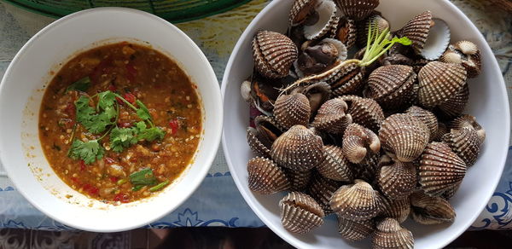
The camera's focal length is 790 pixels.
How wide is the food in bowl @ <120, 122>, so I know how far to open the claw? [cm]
Around 10.4 cm
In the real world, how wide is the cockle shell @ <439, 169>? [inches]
Around 1.3 in
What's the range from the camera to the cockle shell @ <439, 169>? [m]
Around 0.504 m
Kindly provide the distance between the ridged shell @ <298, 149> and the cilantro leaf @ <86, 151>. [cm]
Around 13.9 cm
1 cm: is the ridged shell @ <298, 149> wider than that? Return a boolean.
True
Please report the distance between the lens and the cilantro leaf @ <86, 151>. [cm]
Around 51.8 cm
